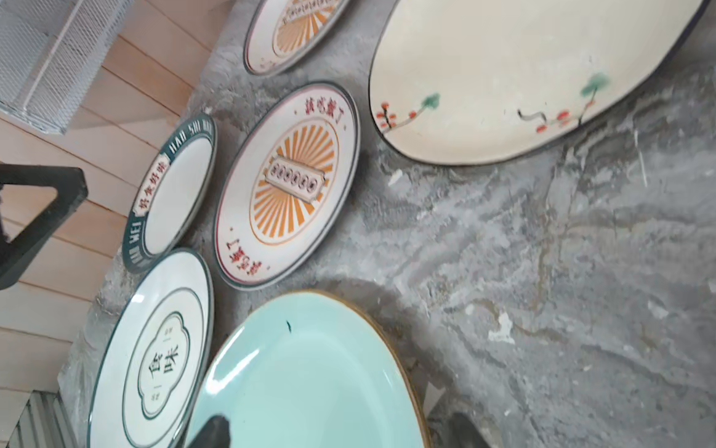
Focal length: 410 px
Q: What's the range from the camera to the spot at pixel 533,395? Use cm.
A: 18.4
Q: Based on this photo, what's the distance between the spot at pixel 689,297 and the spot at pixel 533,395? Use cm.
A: 6.9
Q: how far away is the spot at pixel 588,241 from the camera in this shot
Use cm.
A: 19.1
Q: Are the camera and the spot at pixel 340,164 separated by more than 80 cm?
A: no
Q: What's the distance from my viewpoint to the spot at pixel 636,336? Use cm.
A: 16.9
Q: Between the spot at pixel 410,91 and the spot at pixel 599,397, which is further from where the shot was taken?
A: spot at pixel 410,91
